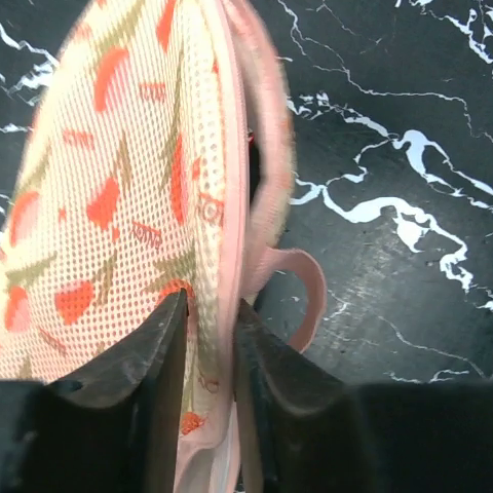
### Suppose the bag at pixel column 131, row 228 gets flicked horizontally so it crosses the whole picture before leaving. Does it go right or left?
right

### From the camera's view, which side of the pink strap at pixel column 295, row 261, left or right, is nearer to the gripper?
left

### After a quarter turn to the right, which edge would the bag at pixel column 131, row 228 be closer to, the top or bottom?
top

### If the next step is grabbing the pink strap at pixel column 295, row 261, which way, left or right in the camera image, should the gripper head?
right

